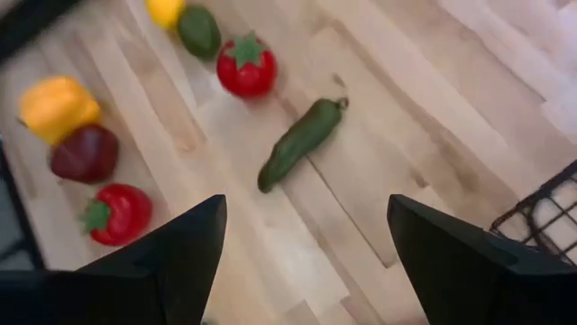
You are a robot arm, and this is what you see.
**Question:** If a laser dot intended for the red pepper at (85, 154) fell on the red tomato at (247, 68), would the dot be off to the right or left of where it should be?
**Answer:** Right.

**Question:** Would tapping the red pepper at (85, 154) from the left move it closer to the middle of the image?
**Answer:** Yes.

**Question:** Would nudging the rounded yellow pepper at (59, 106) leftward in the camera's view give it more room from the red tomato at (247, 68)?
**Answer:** Yes.

